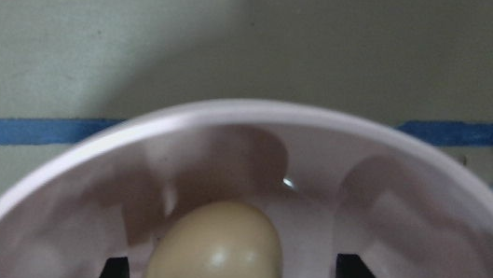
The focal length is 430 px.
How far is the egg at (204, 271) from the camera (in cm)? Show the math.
Actual span ~ 4.3 cm
Endpoints: (145, 271), (280, 271)
Apparent span = 280 - 145 = 135 px
Distance from the camera = focal length * actual span / apparent span = 430 * 4.3 / 135 = 13.7 cm
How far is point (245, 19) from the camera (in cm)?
14.6
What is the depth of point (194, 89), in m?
0.151
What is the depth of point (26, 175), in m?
0.159
